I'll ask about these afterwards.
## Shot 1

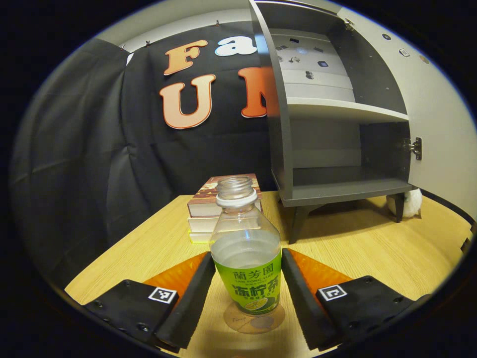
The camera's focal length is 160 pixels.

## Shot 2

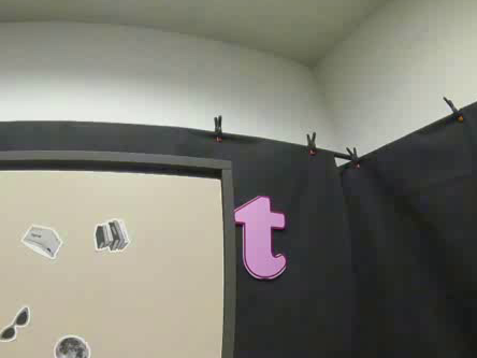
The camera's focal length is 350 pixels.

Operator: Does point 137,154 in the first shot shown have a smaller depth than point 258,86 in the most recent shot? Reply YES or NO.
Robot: YES.
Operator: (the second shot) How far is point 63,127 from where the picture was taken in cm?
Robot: 105.2 centimeters.
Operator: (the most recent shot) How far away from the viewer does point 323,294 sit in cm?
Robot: 109.9 centimeters.
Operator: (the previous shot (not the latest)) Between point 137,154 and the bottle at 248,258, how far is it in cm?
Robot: 91.8 centimeters.
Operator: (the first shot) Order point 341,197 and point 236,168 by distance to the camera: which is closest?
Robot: Point 341,197.
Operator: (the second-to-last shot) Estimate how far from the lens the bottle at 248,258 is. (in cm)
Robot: 10.4 centimeters.
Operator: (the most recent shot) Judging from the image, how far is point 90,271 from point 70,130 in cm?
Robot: 83.0 centimeters.
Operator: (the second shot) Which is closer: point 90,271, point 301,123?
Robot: Point 90,271.
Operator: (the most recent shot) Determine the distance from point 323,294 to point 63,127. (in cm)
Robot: 108.9 centimeters.
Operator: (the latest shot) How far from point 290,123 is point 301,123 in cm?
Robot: 9.0 centimeters.
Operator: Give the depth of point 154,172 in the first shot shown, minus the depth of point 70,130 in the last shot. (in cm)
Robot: -17.8 centimeters.
